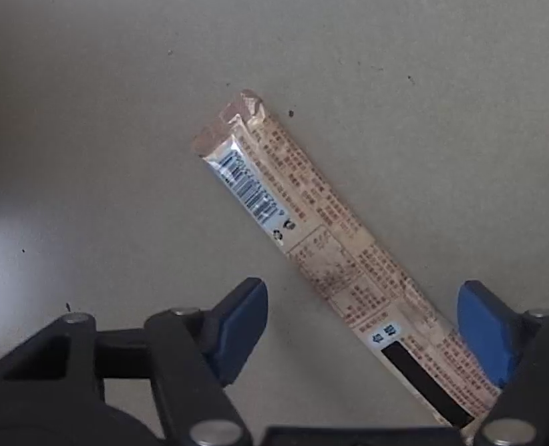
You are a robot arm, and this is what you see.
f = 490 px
Q1. How far away from the viewer does point <216, 189> sit in cm? Digits only.
A1. 17.7

Q2. closest to cam between point <375, 99> and point <508, 349>?
A2. point <508, 349>

Q3. Give an estimate of the distance between point <303, 211> and point <375, 99>. Answer in cm. Digits only.
A3. 4.5

Q4. How far would I have to move to get from point <216, 189> to point <417, 97> in a straight line in cm? Digits only.
A4. 7.7

Q5. Point <339, 143> — depth in cm? Digits only.
A5. 16.3

Q6. If I'm looking through this camera, how far away is point <303, 211> in cm? Digits only.
A6. 16.9

